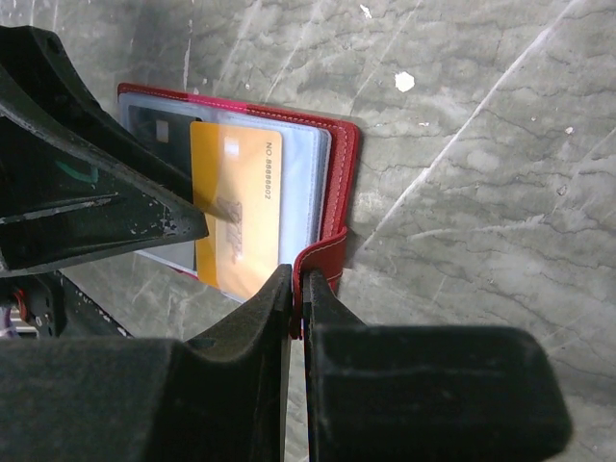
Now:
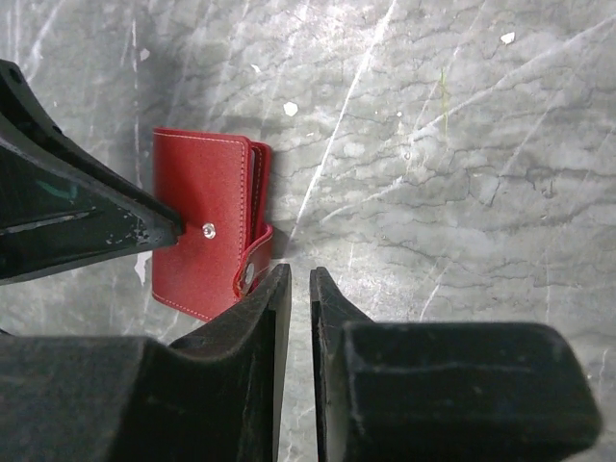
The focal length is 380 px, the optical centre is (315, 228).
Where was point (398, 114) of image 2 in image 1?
[569, 129]
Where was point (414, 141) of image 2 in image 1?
[580, 173]
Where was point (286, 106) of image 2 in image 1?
[398, 76]
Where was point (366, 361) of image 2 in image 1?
on the gripper
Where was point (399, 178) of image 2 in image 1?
[539, 216]
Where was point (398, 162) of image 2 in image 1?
[545, 195]
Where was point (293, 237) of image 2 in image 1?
[367, 245]
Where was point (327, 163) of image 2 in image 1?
[439, 168]
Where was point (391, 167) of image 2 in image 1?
[531, 199]
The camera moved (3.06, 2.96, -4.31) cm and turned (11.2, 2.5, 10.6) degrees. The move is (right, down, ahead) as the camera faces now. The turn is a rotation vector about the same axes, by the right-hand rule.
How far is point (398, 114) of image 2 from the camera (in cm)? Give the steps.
Same point in image 1: (569, 129)
Lens distortion: small
With the camera's turn undone = (569, 129) rotated by (-11.2, -2.5, -10.6) degrees = (522, 166)
Disparity in x = 522 - 398 = 124 px
Pixels from centre = 522 - 315 = 207 px
Depth = (focal length * move right - pixels from centre * move ahead) / disparity = (380 * 3.06 - 207 * (-4.31)) / 124 = (1162.8 - (-892.17)) / 124 = 2054.97 / 124 = 16.6 cm
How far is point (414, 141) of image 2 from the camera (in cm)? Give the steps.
Same point in image 1: (580, 173)
Lens distortion: small
With the camera's turn undone = (580, 173) rotated by (-11.2, -2.5, -10.6) degrees = (544, 204)
Disparity in x = 544 - 414 = 130 px
Pixels from centre = 544 - 315 = 229 px
Depth = (focal length * move right - pixels from centre * move ahead) / disparity = (380 * 3.06 - 229 * (-4.31)) / 130 = (1162.8 - (-986.99)) / 130 = 2149.79 / 130 = 16.5 cm
